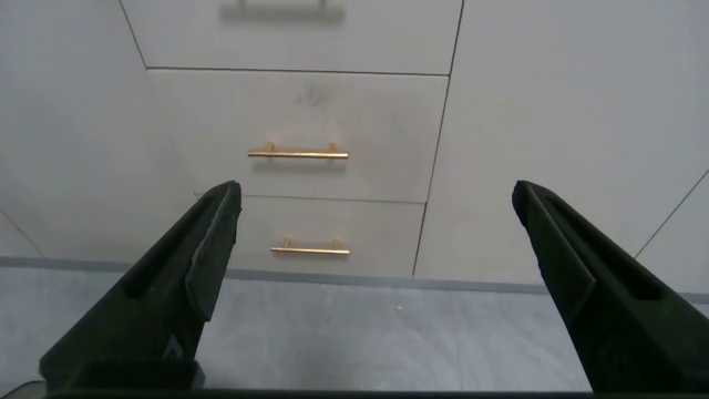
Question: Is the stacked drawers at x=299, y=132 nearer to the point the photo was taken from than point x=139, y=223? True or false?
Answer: True.

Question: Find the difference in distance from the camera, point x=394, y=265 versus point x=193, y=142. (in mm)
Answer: 209 millimetres.

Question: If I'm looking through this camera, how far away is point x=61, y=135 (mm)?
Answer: 573 millimetres.

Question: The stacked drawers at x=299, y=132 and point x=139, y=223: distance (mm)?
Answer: 405 millimetres.

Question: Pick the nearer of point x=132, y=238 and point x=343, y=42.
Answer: Point x=343, y=42.

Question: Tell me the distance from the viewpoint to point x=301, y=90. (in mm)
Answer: 505 millimetres.

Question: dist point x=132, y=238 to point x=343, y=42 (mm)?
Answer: 601 millimetres.

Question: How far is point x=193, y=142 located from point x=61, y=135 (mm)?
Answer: 214 millimetres.

